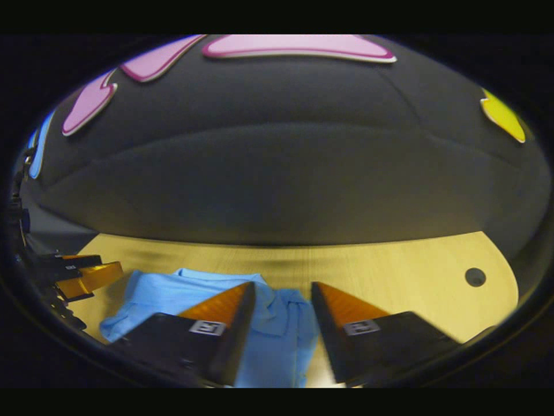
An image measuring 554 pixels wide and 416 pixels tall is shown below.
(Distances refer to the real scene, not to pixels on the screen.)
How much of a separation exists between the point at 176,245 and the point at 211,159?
29.0 centimetres

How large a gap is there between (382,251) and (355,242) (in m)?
0.06

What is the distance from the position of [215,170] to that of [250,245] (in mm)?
200

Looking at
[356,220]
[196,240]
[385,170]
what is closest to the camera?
[385,170]

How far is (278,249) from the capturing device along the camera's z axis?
0.32 metres

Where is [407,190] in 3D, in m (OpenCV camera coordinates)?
(0.179, -0.032, 0.188)

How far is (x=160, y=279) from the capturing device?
24.8 centimetres

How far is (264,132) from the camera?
0.15 metres

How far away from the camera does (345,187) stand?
20.0cm

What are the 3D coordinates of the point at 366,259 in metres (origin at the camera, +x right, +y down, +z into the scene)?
(0.158, 0.100, 0.264)

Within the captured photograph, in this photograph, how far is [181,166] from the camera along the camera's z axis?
0.605ft

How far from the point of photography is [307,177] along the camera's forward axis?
19.3cm

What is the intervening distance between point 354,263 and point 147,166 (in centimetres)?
36.6

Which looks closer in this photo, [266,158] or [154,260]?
[266,158]

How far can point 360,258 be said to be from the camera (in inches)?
10.61

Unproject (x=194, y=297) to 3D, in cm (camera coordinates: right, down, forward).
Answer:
(-13.7, 16.1, 22.4)

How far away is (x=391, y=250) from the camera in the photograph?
26.9cm

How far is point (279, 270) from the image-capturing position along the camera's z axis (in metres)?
0.28

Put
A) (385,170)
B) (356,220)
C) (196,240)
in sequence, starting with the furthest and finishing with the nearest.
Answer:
(196,240)
(356,220)
(385,170)

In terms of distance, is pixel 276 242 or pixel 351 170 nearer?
pixel 351 170

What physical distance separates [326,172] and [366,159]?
5.0 cm

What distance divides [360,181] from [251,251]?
238mm
